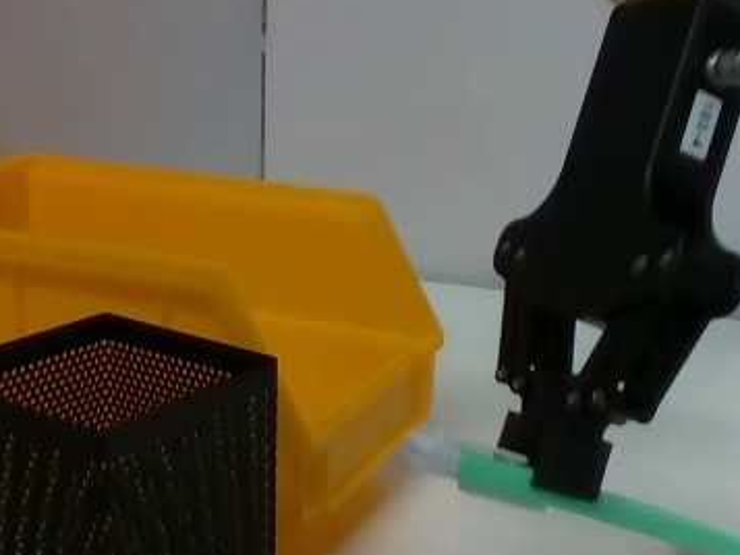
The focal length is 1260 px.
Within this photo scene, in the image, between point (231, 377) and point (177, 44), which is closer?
point (231, 377)

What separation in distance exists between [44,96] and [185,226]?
11.5 cm

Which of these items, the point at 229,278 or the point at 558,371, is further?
the point at 229,278

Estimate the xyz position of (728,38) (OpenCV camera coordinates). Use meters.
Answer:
(0.098, -0.065, 0.343)

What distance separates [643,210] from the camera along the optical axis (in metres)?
0.34

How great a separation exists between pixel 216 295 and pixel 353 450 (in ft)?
0.29

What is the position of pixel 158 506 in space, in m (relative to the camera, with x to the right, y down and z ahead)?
(-0.056, 0.061, 0.335)

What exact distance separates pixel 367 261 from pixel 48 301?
0.15m

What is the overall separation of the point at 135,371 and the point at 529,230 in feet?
0.44

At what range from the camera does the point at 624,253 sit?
1.110 feet

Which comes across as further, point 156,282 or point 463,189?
point 463,189

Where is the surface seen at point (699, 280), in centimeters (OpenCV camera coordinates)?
(8.9, 0.1, 33.7)

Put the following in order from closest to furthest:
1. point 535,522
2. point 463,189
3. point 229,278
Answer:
1. point 229,278
2. point 535,522
3. point 463,189

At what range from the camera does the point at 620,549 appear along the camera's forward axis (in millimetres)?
499

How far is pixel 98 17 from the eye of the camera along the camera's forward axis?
675 millimetres

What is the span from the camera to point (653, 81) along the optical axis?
34.1cm

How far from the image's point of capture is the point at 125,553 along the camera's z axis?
329 millimetres

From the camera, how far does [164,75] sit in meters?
0.75

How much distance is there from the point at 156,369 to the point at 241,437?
0.05m

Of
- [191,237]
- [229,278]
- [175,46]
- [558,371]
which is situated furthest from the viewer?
[175,46]

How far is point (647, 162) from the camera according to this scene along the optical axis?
0.34 meters

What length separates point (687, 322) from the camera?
346 millimetres

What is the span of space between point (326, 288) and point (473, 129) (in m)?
0.32
